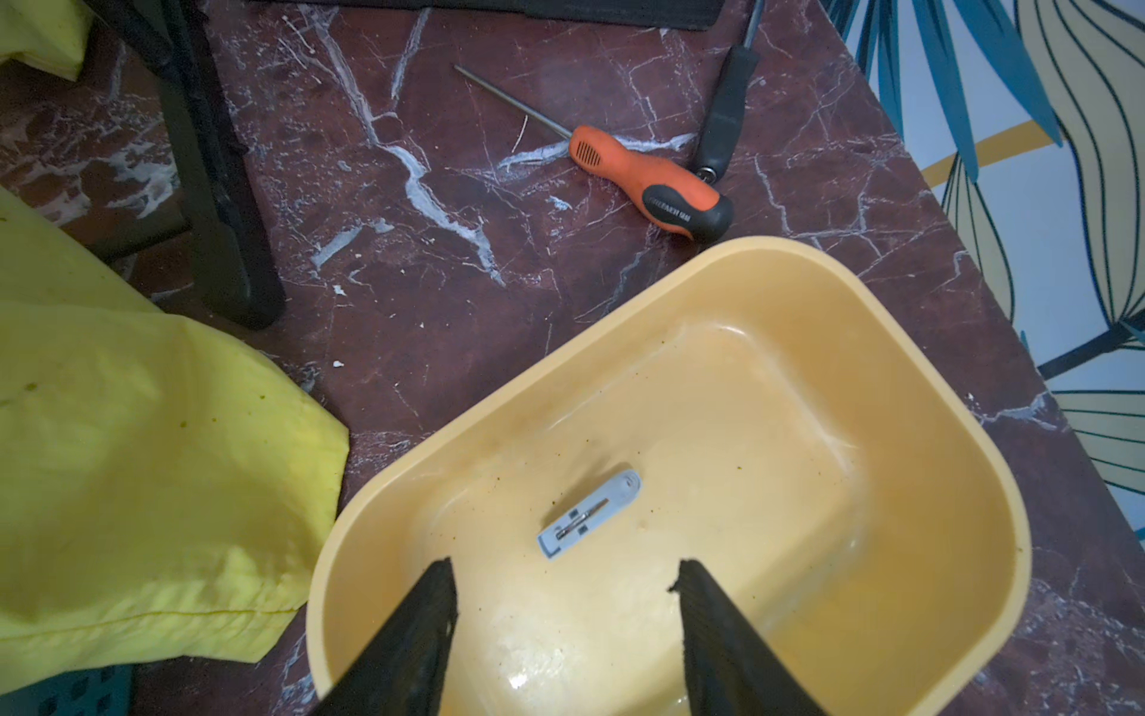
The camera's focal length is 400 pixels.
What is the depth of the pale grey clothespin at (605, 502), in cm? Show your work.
Physical size: about 5.6 cm
Edges: (542, 551), (639, 476)
Apparent size = sqrt((639 - 542)^2 + (551 - 476)^2) = 123 px
Distance = focal length * physical size / apparent size = 400 * 5.6 / 123 = 18.2 cm
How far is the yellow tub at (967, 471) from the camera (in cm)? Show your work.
Physical size: about 23.5 cm
Edges: (377, 476), (1012, 476)
Apparent size = 1012 - 377 = 635 px
Distance = focal length * physical size / apparent size = 400 * 23.5 / 635 = 14.8 cm
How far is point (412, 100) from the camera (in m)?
0.260
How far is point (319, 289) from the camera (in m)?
0.230
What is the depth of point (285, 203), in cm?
24.2
